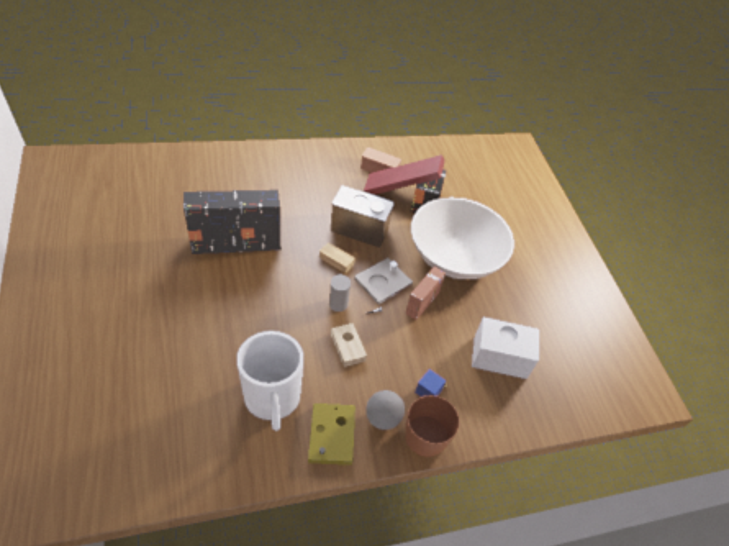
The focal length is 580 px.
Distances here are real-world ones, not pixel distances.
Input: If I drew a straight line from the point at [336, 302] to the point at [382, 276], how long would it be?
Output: 0.114 meters.
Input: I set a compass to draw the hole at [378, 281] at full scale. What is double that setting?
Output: 0.034 meters.
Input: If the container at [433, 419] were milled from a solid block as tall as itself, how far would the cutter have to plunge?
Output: 0.055 meters.
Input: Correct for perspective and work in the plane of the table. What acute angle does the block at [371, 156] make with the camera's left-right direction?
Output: 22°.
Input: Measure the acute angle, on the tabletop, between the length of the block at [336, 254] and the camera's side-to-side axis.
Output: 34°.
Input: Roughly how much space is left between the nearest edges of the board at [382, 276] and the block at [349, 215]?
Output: 0.033 meters.
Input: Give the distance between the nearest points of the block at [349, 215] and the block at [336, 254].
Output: 0.044 meters.
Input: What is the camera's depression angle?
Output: 49°.
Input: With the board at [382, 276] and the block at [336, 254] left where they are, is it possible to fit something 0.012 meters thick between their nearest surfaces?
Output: Yes.
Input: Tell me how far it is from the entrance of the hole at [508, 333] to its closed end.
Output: 0.006 meters.
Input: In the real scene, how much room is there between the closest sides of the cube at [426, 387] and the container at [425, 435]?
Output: 0.019 meters.
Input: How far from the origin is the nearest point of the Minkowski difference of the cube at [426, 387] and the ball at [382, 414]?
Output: 0.041 meters.
